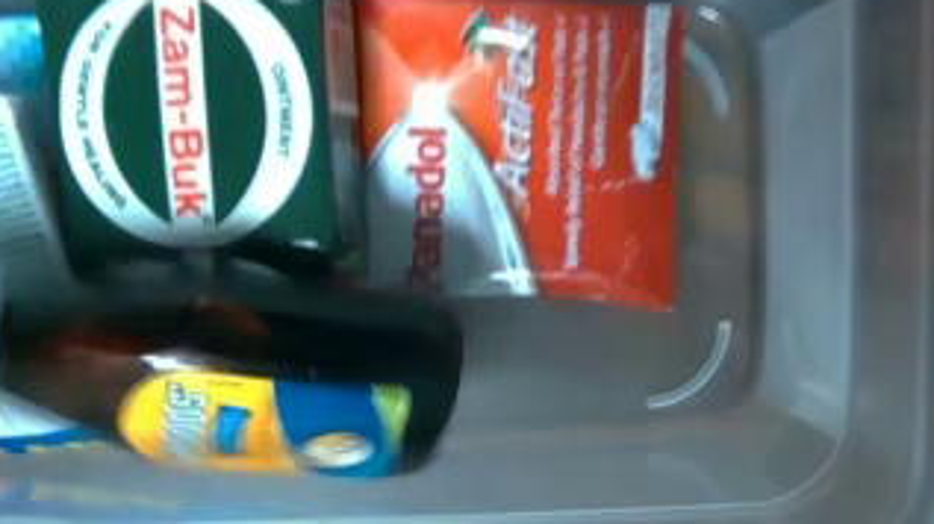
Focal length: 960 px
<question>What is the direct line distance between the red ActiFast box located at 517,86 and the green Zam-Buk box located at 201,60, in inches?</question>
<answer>2.8</answer>
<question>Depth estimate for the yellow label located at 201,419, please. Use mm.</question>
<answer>205</answer>
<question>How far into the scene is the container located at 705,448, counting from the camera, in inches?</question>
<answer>10.5</answer>
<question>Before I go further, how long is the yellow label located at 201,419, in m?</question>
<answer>0.036</answer>
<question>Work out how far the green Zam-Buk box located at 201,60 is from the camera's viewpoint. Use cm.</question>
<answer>20.3</answer>
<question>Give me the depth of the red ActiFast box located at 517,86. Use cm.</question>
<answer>22.3</answer>
